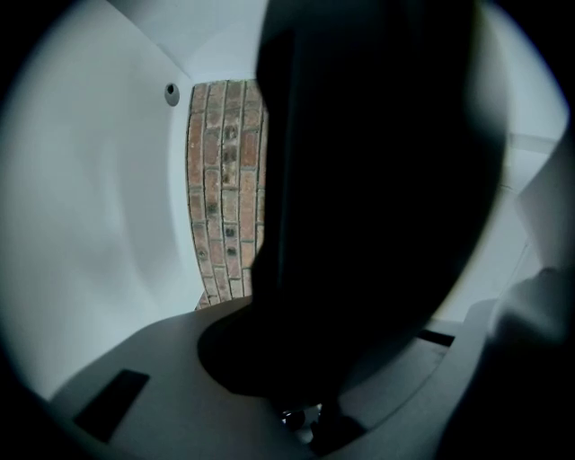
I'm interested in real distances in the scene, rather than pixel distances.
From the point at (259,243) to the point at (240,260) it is 12 centimeters.
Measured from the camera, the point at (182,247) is 43 centimeters away.
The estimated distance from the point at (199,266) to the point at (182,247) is 15 centimeters.
